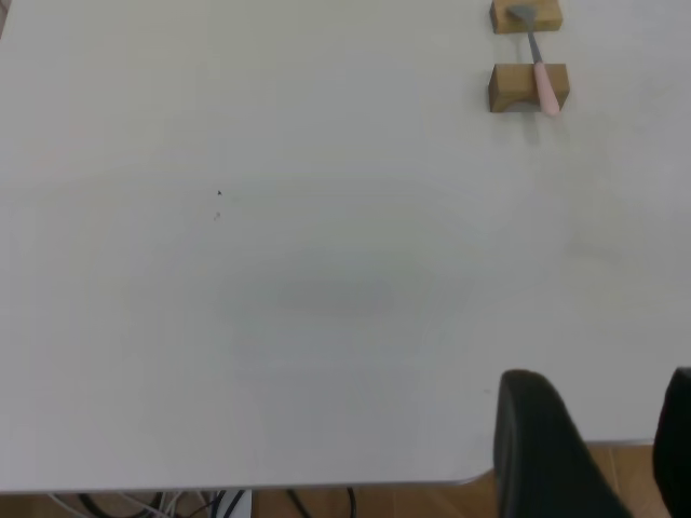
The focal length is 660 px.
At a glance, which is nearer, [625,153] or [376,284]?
[376,284]

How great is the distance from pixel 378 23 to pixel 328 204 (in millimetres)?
201

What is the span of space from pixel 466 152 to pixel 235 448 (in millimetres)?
301

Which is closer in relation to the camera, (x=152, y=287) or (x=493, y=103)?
(x=152, y=287)

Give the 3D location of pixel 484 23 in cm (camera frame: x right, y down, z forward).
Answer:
(12.3, -22.7, 62.1)

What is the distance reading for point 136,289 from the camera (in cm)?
50.5

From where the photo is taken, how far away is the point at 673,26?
619 millimetres

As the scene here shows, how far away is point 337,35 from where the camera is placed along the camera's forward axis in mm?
615

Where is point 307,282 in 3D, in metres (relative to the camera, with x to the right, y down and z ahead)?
(-0.035, 0.012, 0.507)

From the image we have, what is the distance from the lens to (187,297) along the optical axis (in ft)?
1.649

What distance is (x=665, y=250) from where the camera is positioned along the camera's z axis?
1.699 feet

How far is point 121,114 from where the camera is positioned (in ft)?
1.893

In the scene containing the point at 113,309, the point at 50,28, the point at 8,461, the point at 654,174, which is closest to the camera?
the point at 8,461

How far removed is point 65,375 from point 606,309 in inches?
15.65

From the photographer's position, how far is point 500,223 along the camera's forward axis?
52.9 cm

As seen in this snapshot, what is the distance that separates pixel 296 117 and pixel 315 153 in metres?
0.042

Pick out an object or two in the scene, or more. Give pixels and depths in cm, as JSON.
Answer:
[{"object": "spoon", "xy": [543, 79], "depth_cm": 54.8}]

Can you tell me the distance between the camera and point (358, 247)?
52.0 centimetres
